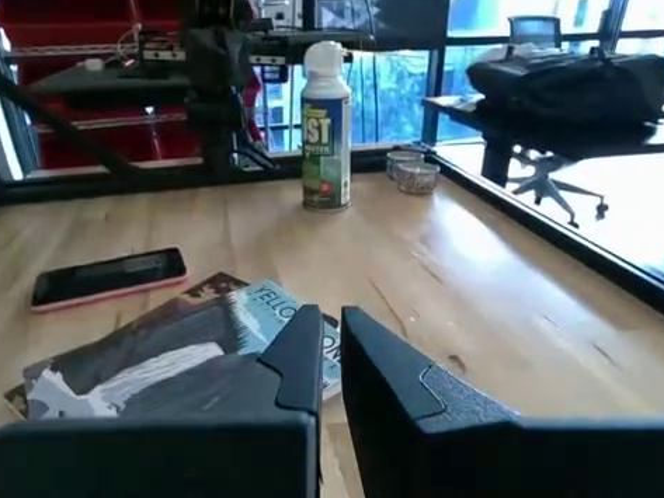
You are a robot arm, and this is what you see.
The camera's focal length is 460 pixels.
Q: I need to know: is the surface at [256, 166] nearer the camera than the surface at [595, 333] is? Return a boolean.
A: False
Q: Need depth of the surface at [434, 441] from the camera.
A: Around 5.3 centimetres.
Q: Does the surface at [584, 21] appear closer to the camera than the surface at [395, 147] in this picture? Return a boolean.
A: False
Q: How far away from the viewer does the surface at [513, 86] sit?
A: Depth: 124.4 centimetres.
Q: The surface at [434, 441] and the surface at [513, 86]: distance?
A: Somewhere around 136.0 centimetres.
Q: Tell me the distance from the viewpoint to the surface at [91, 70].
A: That's 109.9 centimetres.
